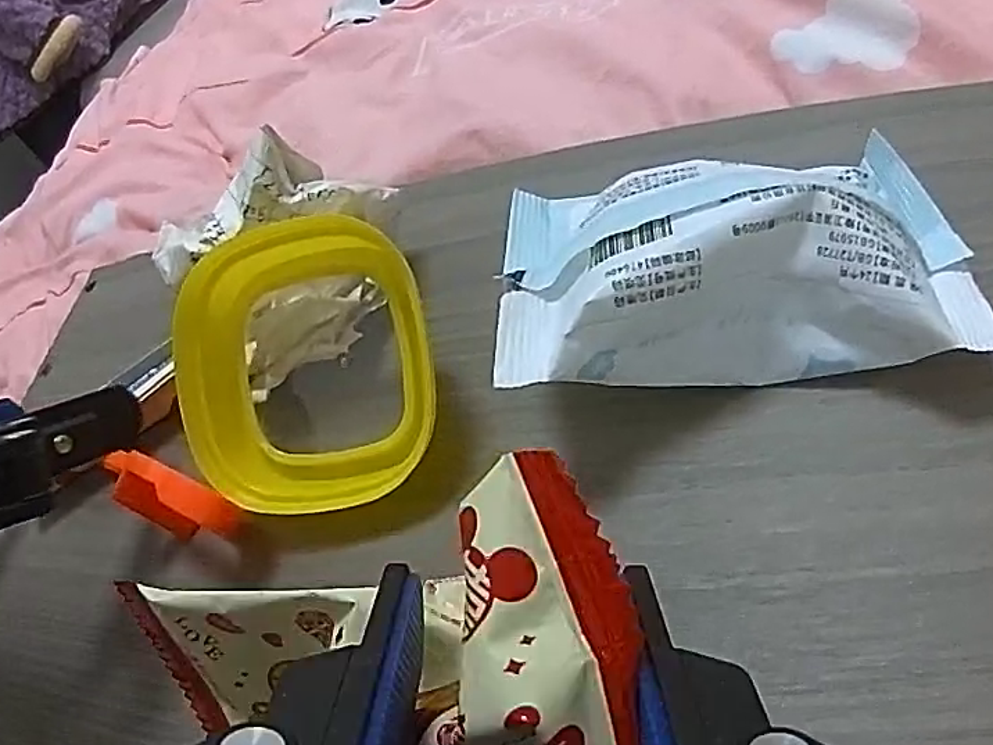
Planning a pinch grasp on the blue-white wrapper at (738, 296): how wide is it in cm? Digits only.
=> 5
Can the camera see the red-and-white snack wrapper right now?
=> Yes
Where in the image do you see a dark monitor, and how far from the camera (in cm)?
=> Dark monitor not visible
